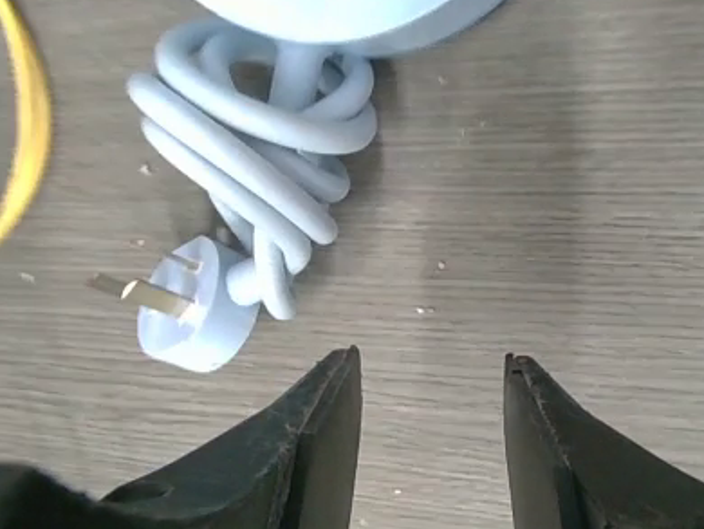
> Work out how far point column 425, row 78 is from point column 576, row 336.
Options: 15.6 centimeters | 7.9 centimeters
7.9 centimeters
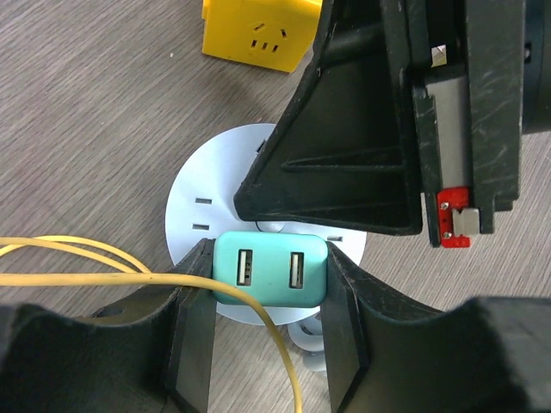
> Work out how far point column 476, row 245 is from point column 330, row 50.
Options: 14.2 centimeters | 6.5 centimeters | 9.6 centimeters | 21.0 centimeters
21.0 centimeters
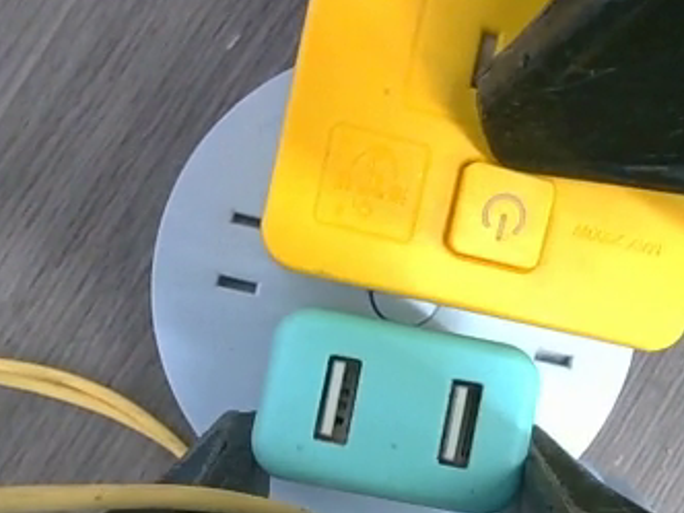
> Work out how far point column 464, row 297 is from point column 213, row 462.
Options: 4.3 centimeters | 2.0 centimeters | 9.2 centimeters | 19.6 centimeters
4.3 centimeters
